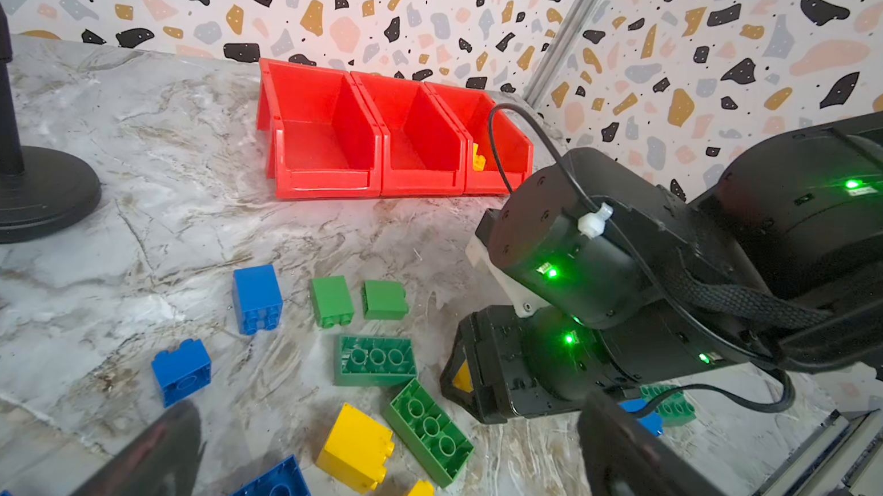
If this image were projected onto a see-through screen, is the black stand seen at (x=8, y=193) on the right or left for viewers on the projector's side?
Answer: left
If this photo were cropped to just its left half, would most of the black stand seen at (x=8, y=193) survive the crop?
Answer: yes
